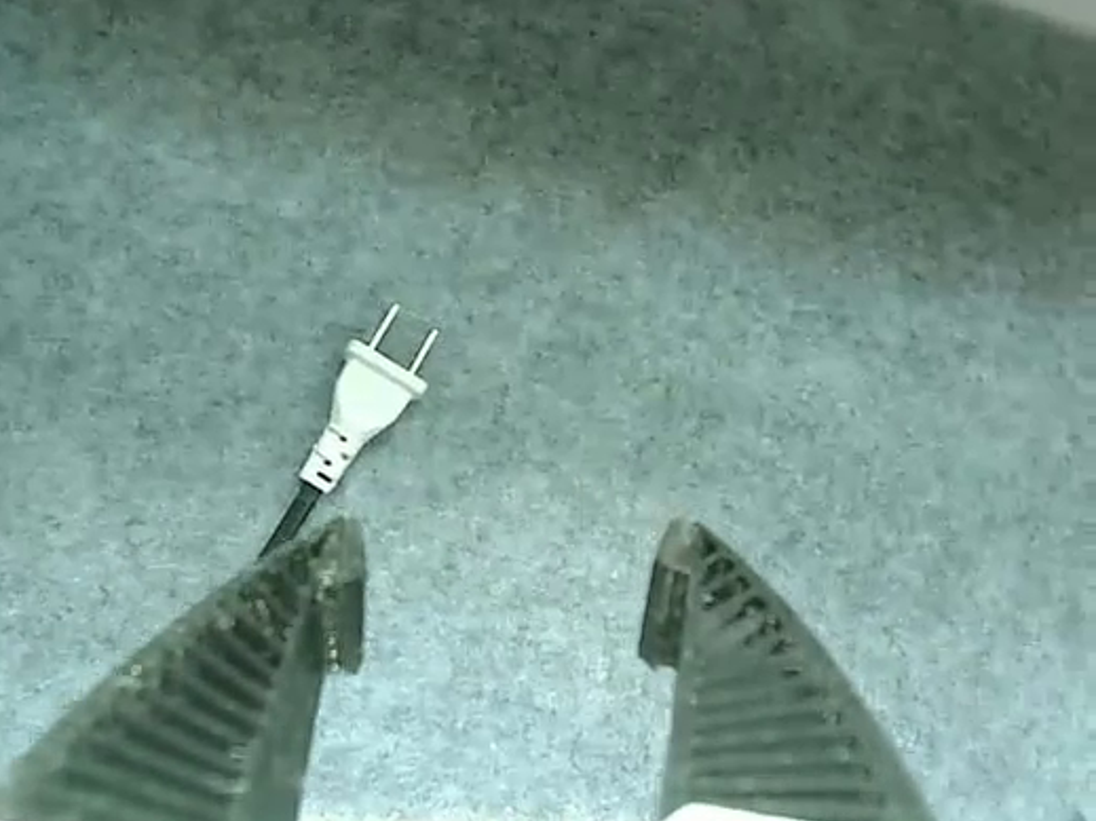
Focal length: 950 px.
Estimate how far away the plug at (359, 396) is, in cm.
24.8
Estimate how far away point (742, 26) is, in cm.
31.8
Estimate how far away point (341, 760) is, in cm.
24.1
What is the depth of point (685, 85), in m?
0.308
